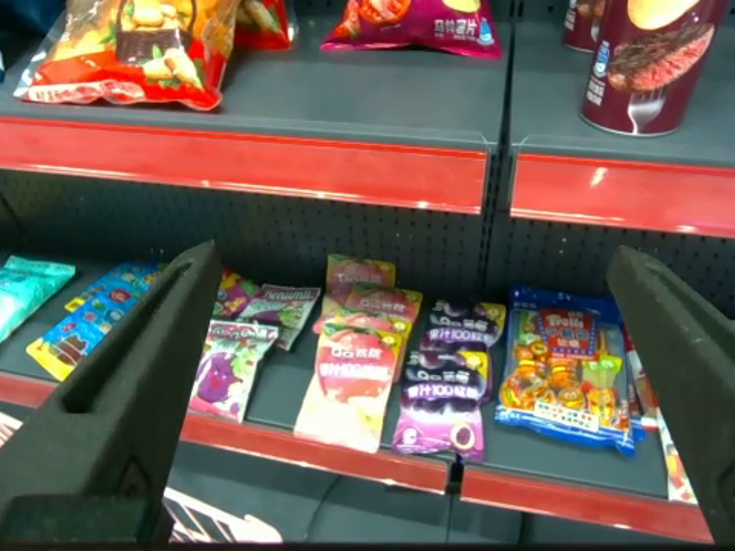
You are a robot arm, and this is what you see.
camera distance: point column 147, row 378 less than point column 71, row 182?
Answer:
Yes
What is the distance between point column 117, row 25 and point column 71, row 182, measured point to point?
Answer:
49.6 centimeters
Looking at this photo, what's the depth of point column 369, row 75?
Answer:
42.5 centimeters
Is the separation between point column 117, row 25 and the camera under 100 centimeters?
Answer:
Yes
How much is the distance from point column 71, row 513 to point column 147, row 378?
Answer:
2.8 centimeters
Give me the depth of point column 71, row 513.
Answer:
6.3 centimeters
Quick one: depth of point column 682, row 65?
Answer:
29.0 centimeters
